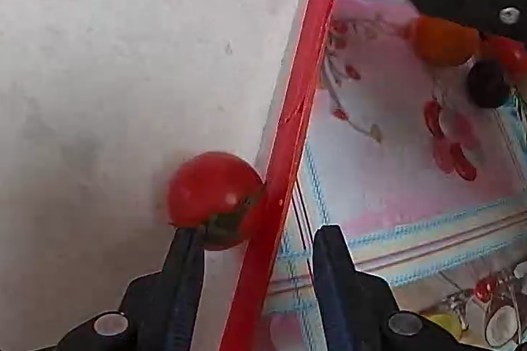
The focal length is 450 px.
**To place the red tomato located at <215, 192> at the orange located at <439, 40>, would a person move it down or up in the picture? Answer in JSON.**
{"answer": "up"}

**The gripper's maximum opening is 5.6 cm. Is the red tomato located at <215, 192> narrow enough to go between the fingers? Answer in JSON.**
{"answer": true}

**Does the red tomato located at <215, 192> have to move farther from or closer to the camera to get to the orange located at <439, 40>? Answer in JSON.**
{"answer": "farther"}

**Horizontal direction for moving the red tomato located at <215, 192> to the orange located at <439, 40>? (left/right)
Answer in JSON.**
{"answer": "right"}

